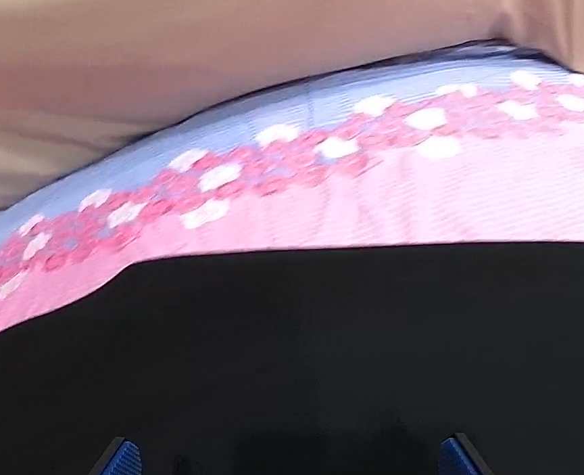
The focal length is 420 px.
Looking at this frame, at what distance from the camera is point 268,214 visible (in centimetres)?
29.3

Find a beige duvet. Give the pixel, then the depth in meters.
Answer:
(153, 25), 0.323 meters

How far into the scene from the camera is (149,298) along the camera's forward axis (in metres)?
0.213

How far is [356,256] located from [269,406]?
9.2 cm

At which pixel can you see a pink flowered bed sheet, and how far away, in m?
(424, 201), 0.267 m

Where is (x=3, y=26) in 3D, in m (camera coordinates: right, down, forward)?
(-0.248, -0.206, 0.272)

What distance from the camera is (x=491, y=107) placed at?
36.4 cm

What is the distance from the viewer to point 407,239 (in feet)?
0.789

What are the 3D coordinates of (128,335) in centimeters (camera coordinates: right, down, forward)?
(-8.2, 4.7, 19.5)

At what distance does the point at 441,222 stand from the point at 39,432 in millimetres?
252

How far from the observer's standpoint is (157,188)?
14.65 inches

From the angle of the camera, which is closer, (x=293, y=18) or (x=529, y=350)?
(x=529, y=350)

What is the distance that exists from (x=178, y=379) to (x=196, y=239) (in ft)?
0.440

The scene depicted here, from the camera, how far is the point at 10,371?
19.1 cm

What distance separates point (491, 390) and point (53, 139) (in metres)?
0.477

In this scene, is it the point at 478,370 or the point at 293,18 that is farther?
the point at 293,18

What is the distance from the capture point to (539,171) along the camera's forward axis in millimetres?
274

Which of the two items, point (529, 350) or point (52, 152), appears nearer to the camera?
point (529, 350)

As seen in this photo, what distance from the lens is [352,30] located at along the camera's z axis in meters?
0.383
